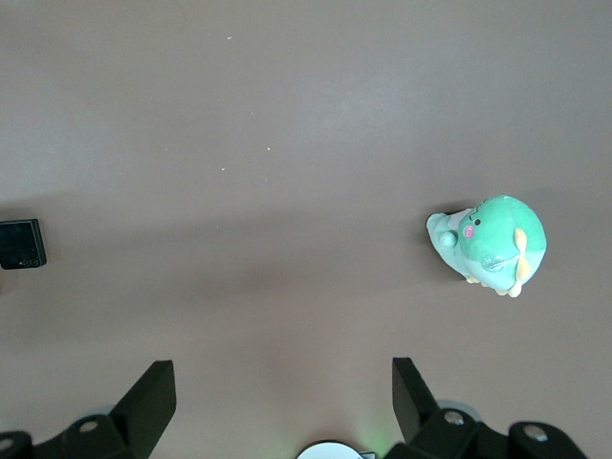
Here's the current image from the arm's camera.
- How much is the distance from pixel (x=448, y=69) to pixel (x=55, y=391) in inches?
- 35.7 inches
- Kindly provide the distance between pixel (x=229, y=125) and pixel (x=311, y=229). Report lengths in inches.
- 8.5 inches
- Find the real distance, not the image one, between pixel (x=571, y=384) and pixel (x=37, y=437). Report lengths in inches.
- 40.6 inches
- What's the z-distance of pixel (x=448, y=69) from the camera in inches?
- 22.4 inches
- From the camera's point of view, how much farther is pixel (x=37, y=437) than pixel (x=229, y=125) in inches?
- 5.2 inches
- How far is pixel (x=55, y=391) from me, looking through this camera in inches?
- 27.7 inches
- depth of pixel (x=311, y=229)
Report lengths in inches.
- 24.7 inches
